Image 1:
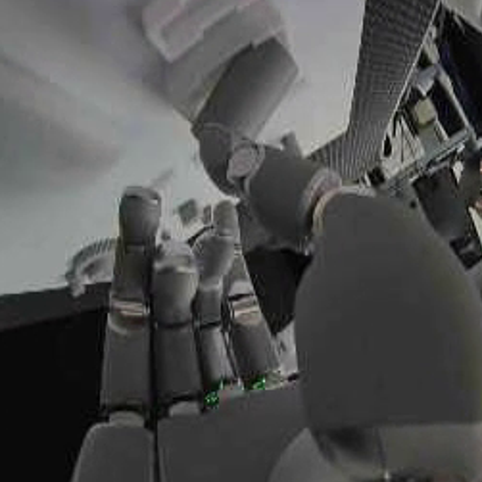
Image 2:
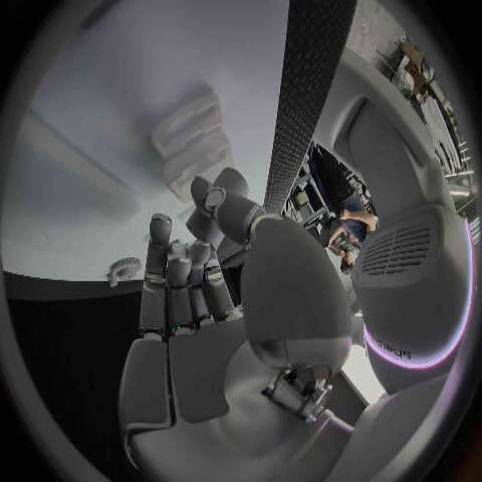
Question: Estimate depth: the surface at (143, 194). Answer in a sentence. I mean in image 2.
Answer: That's 122 millimetres.

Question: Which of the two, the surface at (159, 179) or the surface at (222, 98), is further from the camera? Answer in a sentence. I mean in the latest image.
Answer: The surface at (159, 179) is deeper.

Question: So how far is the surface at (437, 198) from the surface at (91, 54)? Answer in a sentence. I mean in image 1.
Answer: The distance is about 1562 millimetres.

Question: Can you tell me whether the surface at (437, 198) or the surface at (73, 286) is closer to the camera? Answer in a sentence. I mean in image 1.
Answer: The surface at (73, 286) sits closer.

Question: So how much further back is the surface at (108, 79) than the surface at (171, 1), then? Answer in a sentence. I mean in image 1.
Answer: Depth difference is 24 millimetres.

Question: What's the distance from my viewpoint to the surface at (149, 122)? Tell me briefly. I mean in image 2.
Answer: Maybe 73 millimetres.

